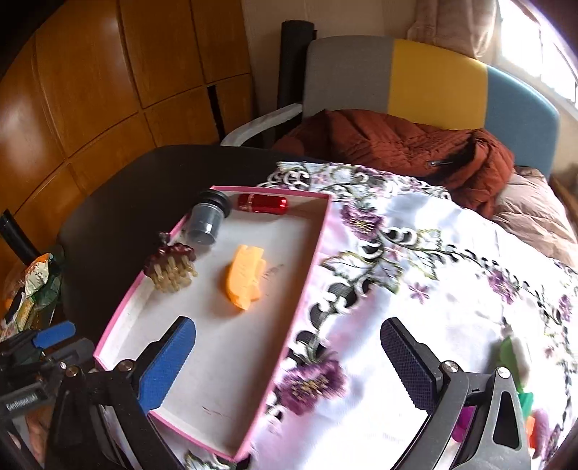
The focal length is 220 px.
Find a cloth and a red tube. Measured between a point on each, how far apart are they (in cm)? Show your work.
Cloth: at (415, 289), depth: about 20.5 cm
Red tube: at (264, 203), depth: about 29.0 cm
Offset in the image plane: about 19.7 cm
Depth offset = 29.0 - 20.5 = 8.5 cm
Total distance = sqrt(offset in the image plane^2 + depth offset^2) = sqrt(19.7^2 + 8.5^2) = 21.5 cm
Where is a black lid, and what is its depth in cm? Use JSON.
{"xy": [215, 200], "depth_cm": 26.7}
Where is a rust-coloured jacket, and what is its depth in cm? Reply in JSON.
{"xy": [397, 145], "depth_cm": 51.0}
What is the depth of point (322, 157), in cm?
60.5
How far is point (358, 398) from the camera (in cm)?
14.7
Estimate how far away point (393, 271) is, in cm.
22.3
